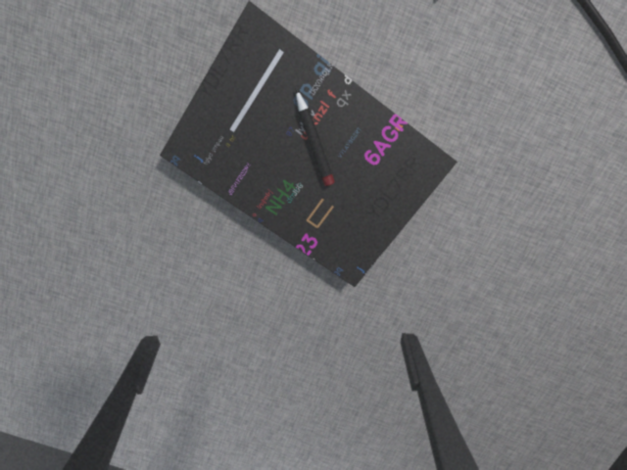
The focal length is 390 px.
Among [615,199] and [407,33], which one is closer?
[407,33]

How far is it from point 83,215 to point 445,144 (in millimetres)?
370

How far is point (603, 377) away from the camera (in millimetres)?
435

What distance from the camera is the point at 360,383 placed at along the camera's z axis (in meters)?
0.447

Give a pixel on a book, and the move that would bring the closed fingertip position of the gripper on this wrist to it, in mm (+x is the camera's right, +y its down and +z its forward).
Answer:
(276, 159), offset (-22, -104, 216)

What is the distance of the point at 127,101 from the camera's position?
0.363 m

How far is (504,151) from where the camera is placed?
14.44 inches

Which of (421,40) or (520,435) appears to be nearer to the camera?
(421,40)

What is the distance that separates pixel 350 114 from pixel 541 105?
179 mm

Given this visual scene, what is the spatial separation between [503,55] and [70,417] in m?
0.619

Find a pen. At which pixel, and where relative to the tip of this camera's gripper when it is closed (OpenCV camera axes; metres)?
[314, 141], offset (0.013, -0.116, 0.201)

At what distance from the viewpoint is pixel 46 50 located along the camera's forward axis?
0.352 metres

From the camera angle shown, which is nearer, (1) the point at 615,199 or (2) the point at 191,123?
(2) the point at 191,123

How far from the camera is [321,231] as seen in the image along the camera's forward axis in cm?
36.6

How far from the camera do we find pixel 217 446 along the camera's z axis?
480 mm

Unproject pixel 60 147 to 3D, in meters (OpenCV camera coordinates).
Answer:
(-0.248, -0.086, 0.378)

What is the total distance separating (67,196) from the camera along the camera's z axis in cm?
39.2

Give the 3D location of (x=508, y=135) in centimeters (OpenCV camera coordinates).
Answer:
(18.4, -9.4, 36.3)

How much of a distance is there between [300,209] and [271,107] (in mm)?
93
